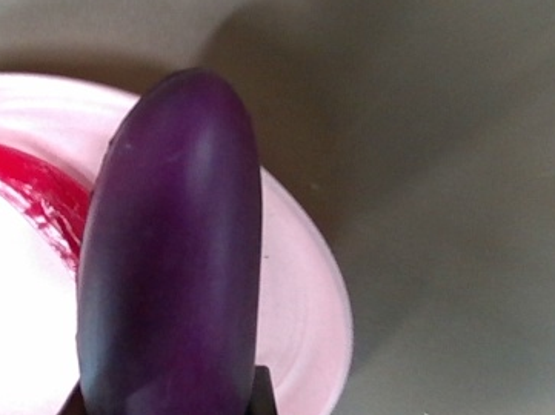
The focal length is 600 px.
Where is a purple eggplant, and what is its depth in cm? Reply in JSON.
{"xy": [168, 272], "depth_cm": 11.2}
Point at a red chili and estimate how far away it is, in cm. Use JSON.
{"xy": [48, 197], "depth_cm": 19.9}
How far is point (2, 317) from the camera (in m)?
0.239
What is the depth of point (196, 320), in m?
0.115
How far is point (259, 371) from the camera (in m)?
0.154
